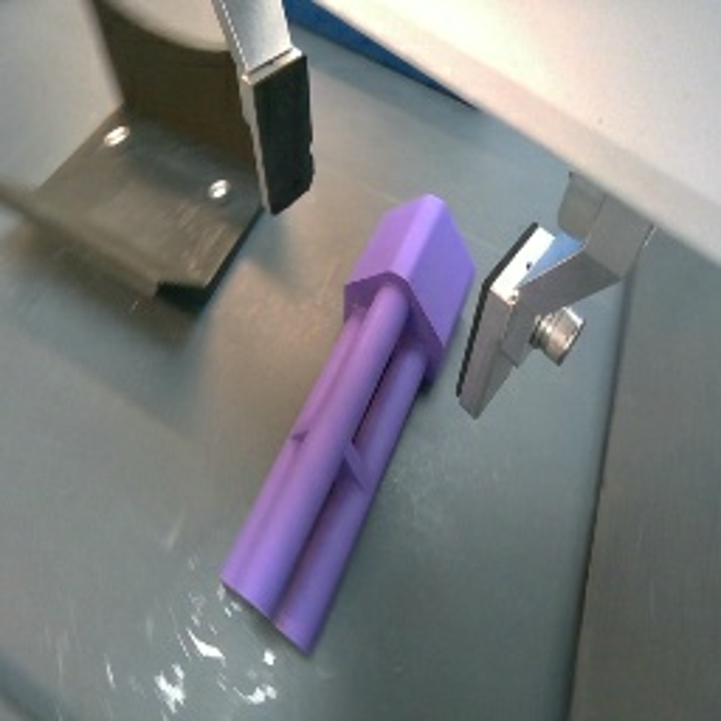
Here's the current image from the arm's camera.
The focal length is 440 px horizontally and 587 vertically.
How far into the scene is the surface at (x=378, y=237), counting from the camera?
Roughly 21.5 cm.
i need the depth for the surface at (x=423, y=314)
Roughly 19.1 cm.
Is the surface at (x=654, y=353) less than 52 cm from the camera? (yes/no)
Yes.
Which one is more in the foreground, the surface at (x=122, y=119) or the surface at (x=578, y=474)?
The surface at (x=578, y=474).
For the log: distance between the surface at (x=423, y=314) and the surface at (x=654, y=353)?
Roughly 11.8 cm.
